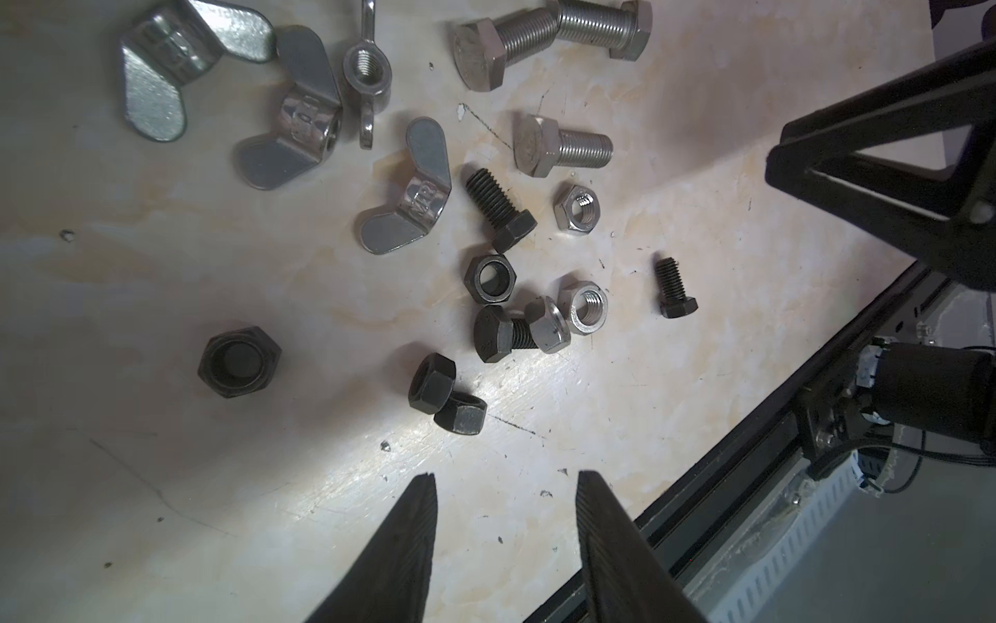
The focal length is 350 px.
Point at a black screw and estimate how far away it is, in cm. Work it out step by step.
Pixel: (513, 224)
Edge pixels: (469, 177), (519, 240)
Size in pixels = sqrt((519 - 469)**2 + (240 - 177)**2) = 80 px
True size ~ 3.3 cm
Depth = focal length * true size / size in pixels = 350 * 3.3 / 80 = 14.4 cm
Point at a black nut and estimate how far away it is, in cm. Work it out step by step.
Pixel: (240, 357)
Edge pixels: (231, 331), (247, 393)
Size in pixels = sqrt((247 - 231)**2 + (393 - 331)**2) = 64 px
True size ~ 2.0 cm
Depth = focal length * true size / size in pixels = 350 * 2.0 / 64 = 10.9 cm
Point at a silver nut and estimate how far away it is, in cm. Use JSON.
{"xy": [548, 325], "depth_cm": 15.3}
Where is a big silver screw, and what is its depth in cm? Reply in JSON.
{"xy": [617, 29], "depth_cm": 17.1}
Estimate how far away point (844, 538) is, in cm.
29.8
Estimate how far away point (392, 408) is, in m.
0.150
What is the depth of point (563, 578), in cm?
19.1
